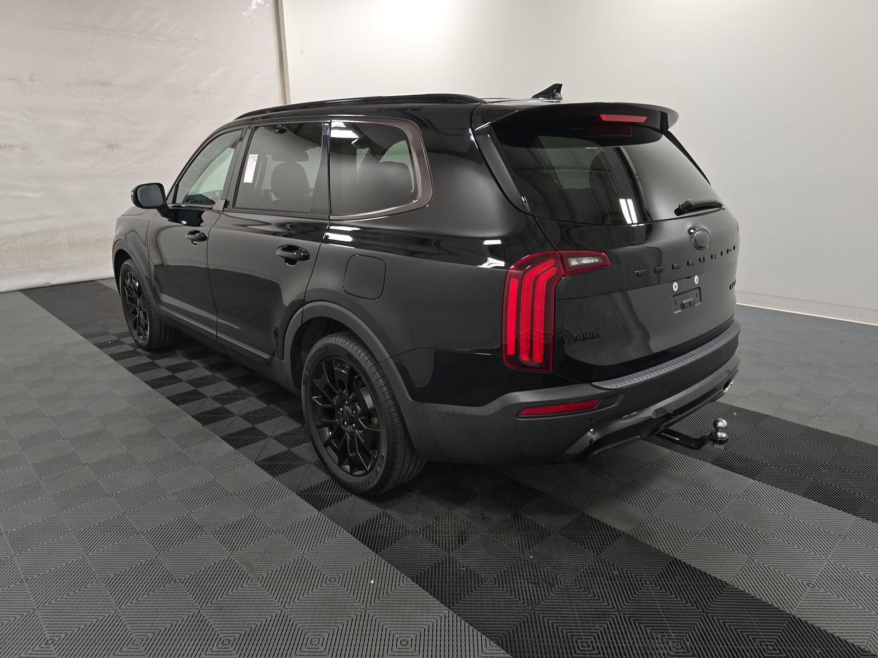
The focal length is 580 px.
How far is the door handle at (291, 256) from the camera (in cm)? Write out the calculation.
Edge pixels: (277, 249), (308, 259)
True size ≈ 14.7 cm
Size in the image = √((308 - 277)² + (259 - 249)²) = 33 px
Distance from the camera = focal length · true size / size in the image = 580 · 14.7 / 33 = 258.4 cm
